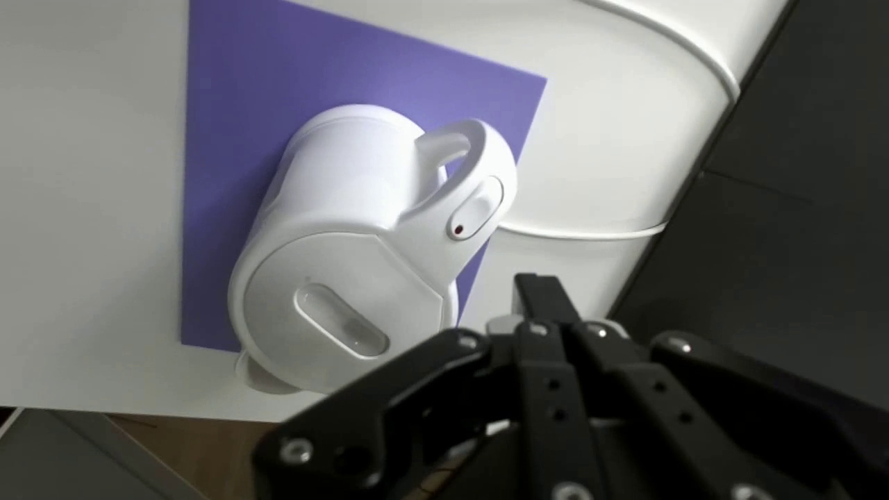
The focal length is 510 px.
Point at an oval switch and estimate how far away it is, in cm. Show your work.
Location: (476, 207)
Edge pixels: (451, 237), (499, 184)
Span in pixels = sqrt((499 - 451)**2 + (237 - 184)**2) = 72 px
Physical span ~ 3.8 cm
Distance from the camera = focal length * physical span / span in pixels = 510 * 3.8 / 72 = 26.9 cm
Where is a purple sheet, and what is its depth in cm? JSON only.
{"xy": [222, 160], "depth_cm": 40.6}
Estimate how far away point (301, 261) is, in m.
0.25
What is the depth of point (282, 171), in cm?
34.1
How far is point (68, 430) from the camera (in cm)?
140.3
